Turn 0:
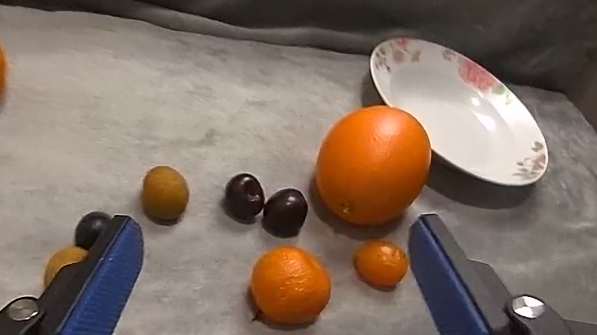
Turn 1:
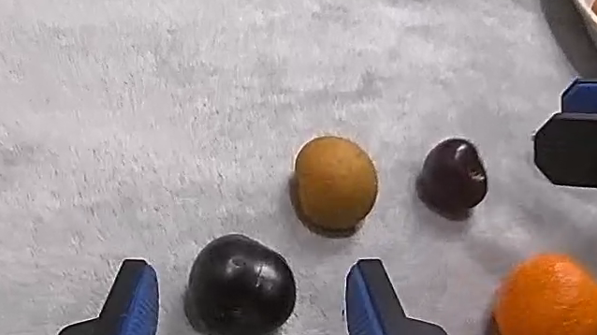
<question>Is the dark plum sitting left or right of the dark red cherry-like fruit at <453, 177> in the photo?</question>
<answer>Left</answer>
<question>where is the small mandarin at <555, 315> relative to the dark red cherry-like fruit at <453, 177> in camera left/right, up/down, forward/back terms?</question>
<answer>Right: 0.7 inches, down: 1.4 inches, back: 1.7 inches</answer>
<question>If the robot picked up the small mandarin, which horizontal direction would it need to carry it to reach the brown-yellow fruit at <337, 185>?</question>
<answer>Left</answer>
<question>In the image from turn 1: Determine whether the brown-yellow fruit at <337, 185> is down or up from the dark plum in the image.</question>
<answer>Up</answer>
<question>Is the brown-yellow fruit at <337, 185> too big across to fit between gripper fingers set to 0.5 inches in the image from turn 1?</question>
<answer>Yes</answer>
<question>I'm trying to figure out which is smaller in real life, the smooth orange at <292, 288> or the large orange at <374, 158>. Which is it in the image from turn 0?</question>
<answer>The smooth orange</answer>
